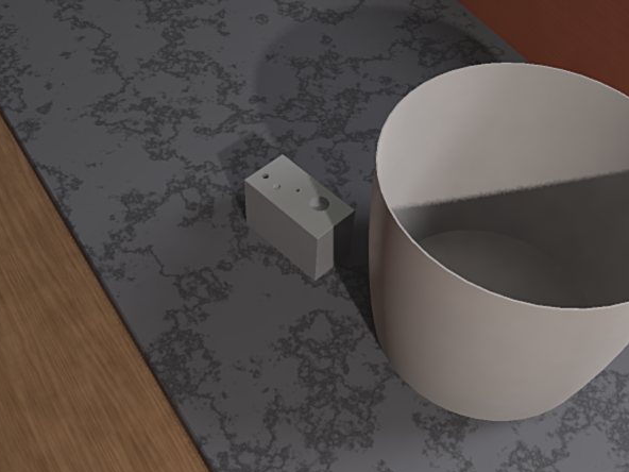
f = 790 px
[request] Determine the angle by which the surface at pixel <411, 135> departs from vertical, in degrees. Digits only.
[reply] 2
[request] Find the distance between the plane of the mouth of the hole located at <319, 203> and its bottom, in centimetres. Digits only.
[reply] 0.9
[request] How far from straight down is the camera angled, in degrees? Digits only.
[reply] 38
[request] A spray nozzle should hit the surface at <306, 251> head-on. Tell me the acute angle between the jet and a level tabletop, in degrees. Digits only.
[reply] 0
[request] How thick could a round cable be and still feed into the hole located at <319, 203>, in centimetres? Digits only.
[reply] 1.9
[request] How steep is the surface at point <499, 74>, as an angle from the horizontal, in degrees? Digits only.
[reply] 89
